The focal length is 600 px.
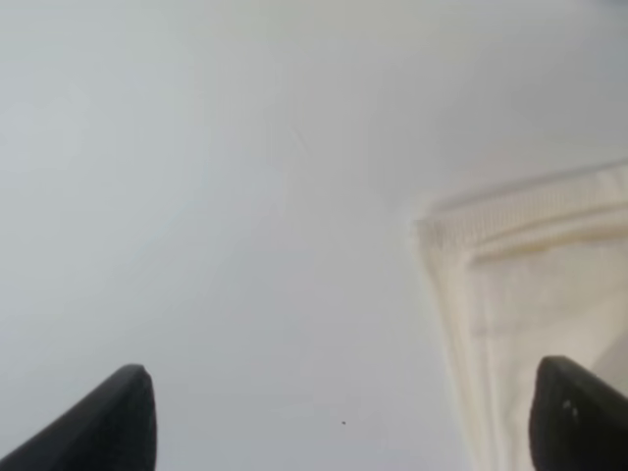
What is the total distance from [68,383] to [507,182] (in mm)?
199

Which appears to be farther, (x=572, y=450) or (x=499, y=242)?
(x=499, y=242)

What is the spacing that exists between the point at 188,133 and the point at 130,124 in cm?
2.2

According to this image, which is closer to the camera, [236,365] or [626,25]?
[626,25]

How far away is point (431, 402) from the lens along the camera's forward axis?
0.241 metres

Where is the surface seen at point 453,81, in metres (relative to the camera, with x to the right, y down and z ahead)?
(0.047, -0.050, 0.200)

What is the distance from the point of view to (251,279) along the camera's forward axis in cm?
23.3

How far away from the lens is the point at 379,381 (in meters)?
0.241

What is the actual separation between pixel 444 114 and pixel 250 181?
73 mm

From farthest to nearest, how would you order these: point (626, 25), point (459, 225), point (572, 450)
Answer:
1. point (459, 225)
2. point (626, 25)
3. point (572, 450)

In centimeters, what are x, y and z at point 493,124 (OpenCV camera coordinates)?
(6.1, -3.7, 20.3)

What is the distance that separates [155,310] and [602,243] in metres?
0.171

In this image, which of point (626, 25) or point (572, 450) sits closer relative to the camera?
point (572, 450)

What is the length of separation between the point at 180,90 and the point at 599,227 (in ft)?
0.507

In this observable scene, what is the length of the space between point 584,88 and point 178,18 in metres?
0.136

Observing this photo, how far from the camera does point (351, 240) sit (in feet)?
0.730

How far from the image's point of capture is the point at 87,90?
216mm

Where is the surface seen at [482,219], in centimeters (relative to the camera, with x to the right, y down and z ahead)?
(6.0, -0.5, 21.4)

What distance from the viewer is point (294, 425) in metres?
0.253

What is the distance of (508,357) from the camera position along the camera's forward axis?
230 millimetres

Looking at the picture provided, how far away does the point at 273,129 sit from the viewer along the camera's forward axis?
212mm

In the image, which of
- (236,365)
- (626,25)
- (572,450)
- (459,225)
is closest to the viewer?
(572,450)

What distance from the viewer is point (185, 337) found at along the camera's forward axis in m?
0.246
